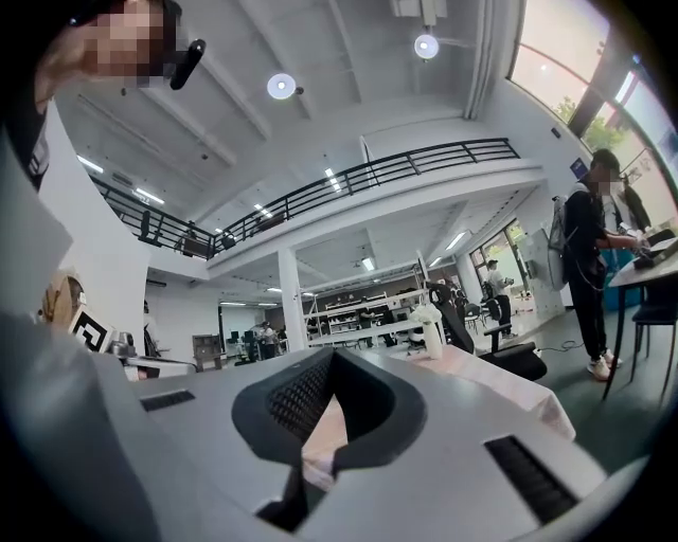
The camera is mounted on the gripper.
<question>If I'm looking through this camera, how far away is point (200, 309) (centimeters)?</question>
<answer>392.3</answer>
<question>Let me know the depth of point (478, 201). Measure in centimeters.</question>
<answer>253.6</answer>
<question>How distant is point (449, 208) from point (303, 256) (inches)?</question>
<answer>134.5</answer>
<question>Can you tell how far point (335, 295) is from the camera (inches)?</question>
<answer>268.9</answer>
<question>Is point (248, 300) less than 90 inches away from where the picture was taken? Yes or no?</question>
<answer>no</answer>
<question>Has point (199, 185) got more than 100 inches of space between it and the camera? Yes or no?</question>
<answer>yes</answer>
